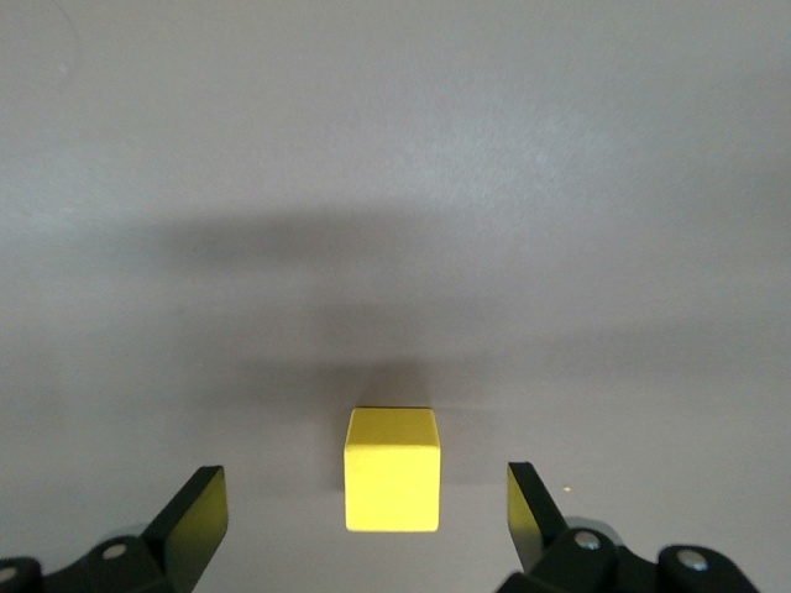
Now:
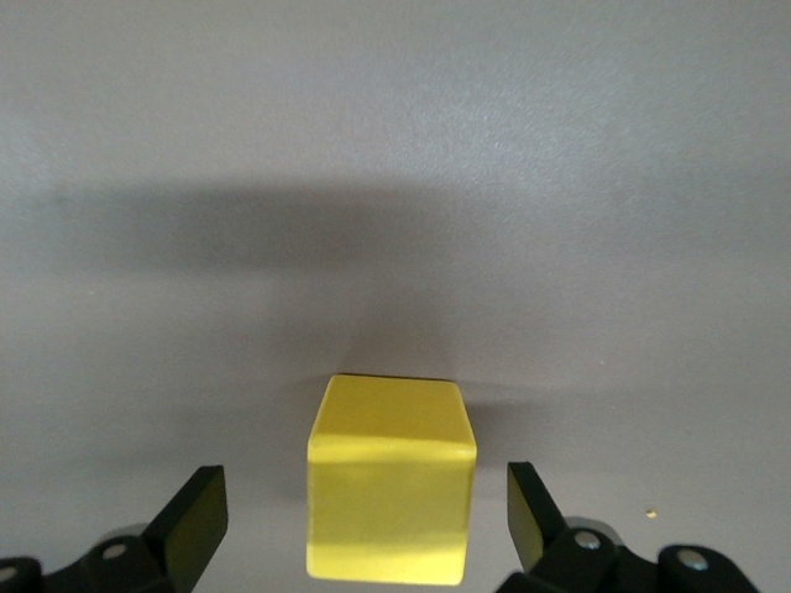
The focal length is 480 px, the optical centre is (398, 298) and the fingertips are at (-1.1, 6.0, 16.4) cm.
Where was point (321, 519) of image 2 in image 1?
[353, 496]
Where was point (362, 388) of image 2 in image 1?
[373, 415]
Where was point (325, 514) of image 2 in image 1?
[356, 493]
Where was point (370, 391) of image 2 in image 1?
[377, 416]
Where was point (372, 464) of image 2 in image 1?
[381, 461]
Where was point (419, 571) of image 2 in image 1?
[413, 524]
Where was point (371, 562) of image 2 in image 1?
[384, 520]
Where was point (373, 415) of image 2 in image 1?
[381, 432]
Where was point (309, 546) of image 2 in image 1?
[346, 512]
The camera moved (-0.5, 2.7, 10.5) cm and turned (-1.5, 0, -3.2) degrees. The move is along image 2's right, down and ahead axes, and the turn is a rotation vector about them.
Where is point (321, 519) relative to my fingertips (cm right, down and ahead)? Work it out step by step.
In image 1: (353, 496)
Lens distortion: small
Without the rotation = (353, 496) rotated by (1.5, 0, 3.2) degrees = (343, 479)
Shift in y = 479 − 519 = -40 px
Pixels from centre = 479 − 298 = 181 px
Depth = (focal length × move down − pixels from centre × move ahead) / shift = (480 × 2.7 − 181 × 10.5) / (-40) = (1296 − 1900.5) / (-40) = -604.5 / (-40) = 15.1 cm
Right of the camera = (x − centre x) × depth / focal length = (321 − 398) × 15.1 / 480 = -2.4 cm
Down from the camera = (y − centre y) × depth / focal length = (519 − 298) × 15.1 / 480 = 7.0 cm
From the fingertips = (right, down, depth) − fingertips = (-2.4, 7.0, 15.1) − (-1.1, 6.0, 16.4) = (-1.3, 1.0, -1.3) cm
Is that point where the fingertips would close? yes
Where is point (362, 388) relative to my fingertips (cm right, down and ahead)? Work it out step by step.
In image 1: (373, 415)
Lens distortion: small, but the shift is too small to rely on once the turn is undone
Estimated depth ≈ 17.5 cm
Right of the camera = (x − centre x) × depth / focal length = (362 − 398) × 17.5 / 480 = -1.3 cm
Down from the camera = (y − centre y) × depth / focal length = (388 − 298) × 17.5 / 480 = 3.3 cm
From the fingertips = (right, down, depth) − fingertips = (-1.3, 3.3, 17.5) − (-1.1, 6.0, 16.4) = (-0.2, -2.7, 1.1) cm
Is that point where the fingertips would close? no
